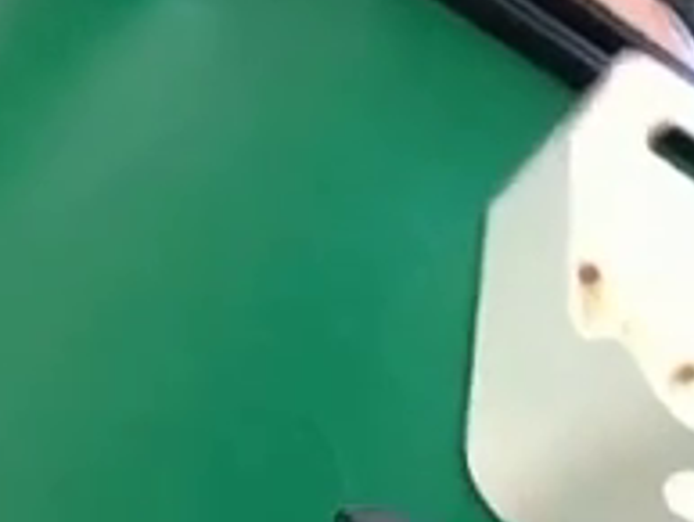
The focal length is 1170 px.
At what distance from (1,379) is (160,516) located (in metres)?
0.06

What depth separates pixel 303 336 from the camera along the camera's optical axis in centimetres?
42.1

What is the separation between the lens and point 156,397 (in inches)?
14.18

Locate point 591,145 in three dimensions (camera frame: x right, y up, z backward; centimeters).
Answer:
(9.0, 4.3, -49.9)

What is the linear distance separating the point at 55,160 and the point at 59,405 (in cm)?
9.7

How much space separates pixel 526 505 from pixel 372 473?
5.6cm

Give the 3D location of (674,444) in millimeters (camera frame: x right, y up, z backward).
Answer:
(95, -57, -383)

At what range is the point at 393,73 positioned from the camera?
1.859 ft

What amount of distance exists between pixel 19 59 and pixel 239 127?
0.314ft

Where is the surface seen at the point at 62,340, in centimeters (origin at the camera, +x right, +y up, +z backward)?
(-8.6, -2.4, -34.8)

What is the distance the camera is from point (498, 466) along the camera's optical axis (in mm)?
424

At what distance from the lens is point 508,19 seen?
2.140 feet

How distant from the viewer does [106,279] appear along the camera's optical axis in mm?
375

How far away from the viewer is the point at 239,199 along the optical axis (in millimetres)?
443

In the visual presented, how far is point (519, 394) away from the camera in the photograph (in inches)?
16.82

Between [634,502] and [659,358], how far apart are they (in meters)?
0.14

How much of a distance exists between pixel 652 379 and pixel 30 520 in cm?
19.1

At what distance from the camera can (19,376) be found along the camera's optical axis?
0.33 meters
